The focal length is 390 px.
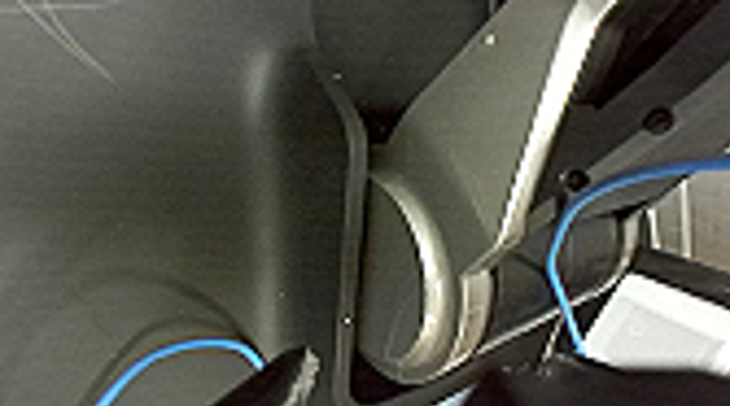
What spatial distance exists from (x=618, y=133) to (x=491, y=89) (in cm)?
4.6

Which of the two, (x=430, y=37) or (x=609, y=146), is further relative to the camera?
(x=430, y=37)

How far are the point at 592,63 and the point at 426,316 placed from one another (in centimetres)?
11.7

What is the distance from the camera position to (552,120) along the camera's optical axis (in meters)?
0.140

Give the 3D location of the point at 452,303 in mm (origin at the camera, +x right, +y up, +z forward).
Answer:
(37, -43, 165)

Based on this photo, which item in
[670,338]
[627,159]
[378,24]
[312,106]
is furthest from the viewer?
[670,338]

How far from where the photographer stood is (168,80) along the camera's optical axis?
17.1 centimetres

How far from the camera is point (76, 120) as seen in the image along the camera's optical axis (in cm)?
15.4

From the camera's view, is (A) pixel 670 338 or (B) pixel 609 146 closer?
(B) pixel 609 146

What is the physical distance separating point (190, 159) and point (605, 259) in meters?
0.236

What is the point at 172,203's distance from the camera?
0.179 m

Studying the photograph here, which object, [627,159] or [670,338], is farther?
[670,338]

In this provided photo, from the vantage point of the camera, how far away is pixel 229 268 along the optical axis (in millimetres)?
198

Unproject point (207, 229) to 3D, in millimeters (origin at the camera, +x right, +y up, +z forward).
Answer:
(-76, -13, 189)

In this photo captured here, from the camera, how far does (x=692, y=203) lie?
1418 millimetres

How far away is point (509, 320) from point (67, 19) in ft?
0.734

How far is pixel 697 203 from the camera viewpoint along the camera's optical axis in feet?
4.609

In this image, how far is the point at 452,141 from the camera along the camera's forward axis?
0.163 meters

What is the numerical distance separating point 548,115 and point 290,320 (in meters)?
0.161

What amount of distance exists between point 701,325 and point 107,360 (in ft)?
2.988

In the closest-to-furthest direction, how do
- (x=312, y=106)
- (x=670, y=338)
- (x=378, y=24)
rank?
(x=312, y=106) → (x=378, y=24) → (x=670, y=338)

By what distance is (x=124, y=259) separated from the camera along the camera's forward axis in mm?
171

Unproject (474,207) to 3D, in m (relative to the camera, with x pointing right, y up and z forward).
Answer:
(0.043, -0.002, 0.156)
